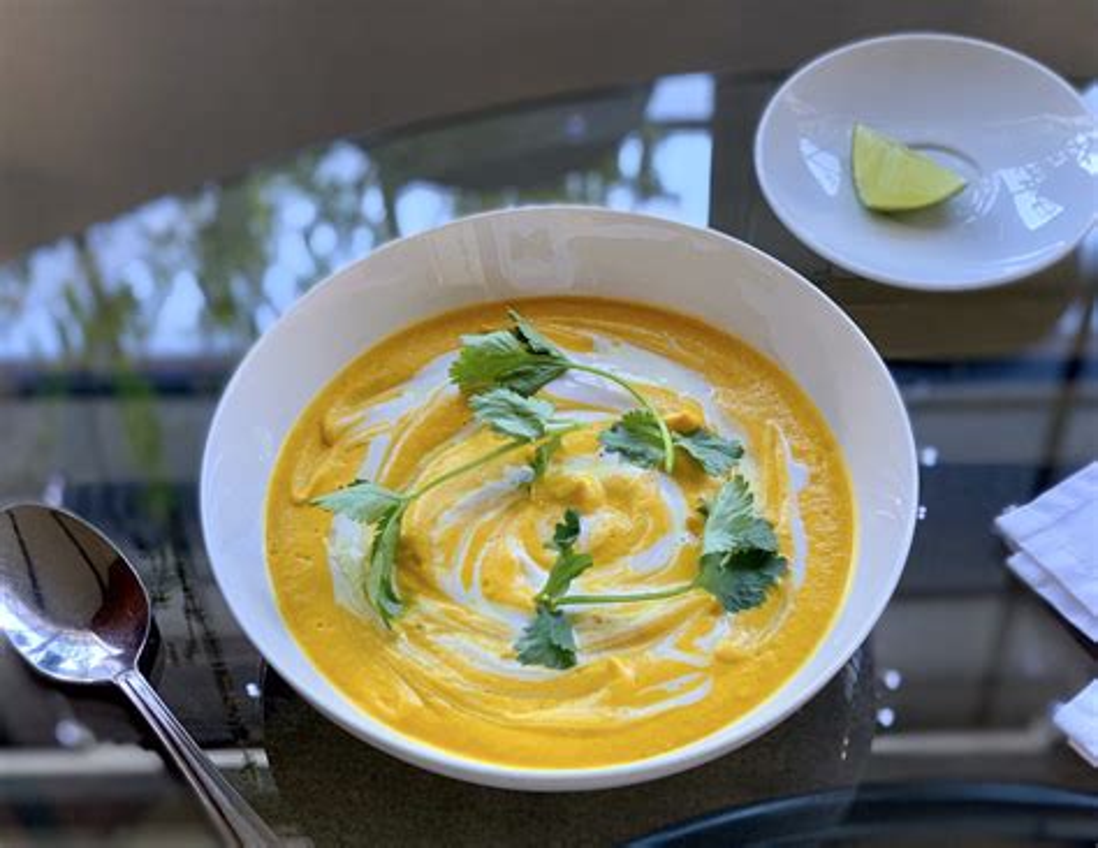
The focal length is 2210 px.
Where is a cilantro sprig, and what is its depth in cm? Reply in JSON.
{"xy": [394, 503], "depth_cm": 61.2}
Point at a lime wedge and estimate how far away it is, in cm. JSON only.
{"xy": [897, 174], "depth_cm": 73.0}
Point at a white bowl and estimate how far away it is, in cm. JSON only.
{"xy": [557, 269], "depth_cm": 68.9}
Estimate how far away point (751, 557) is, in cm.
59.8
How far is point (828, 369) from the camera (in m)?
0.653
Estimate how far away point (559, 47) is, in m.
0.983
